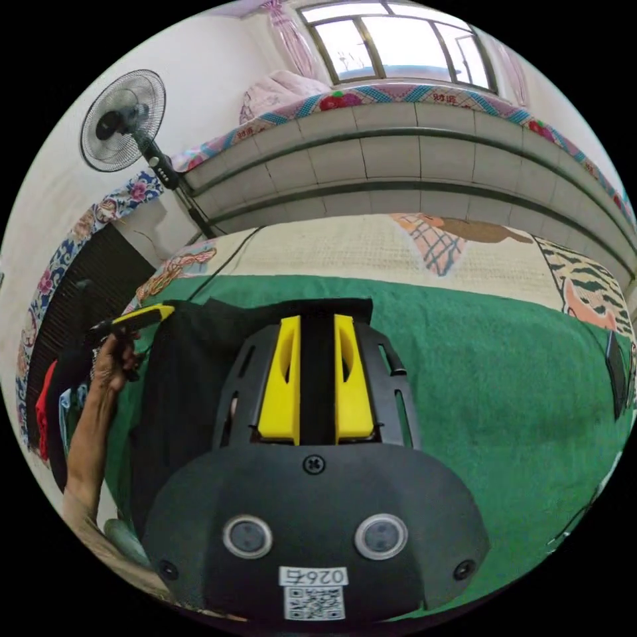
What's the depth of pixel <213, 281> in this frame?
49.1 centimetres

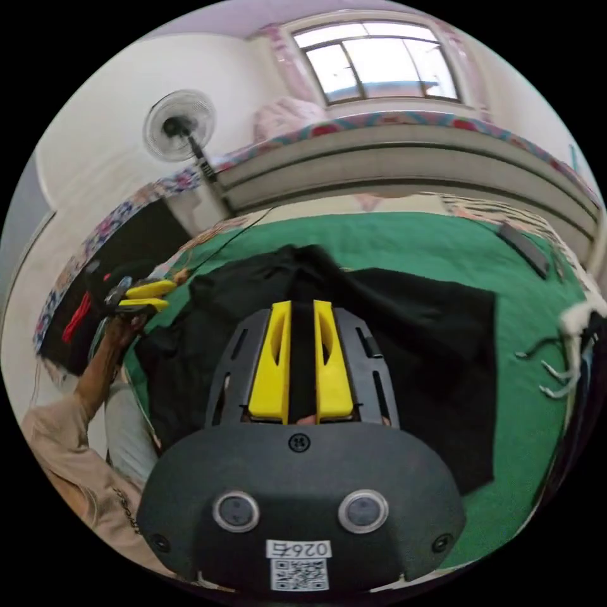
What's the depth of pixel <339, 185> in this frame?
119.2 centimetres

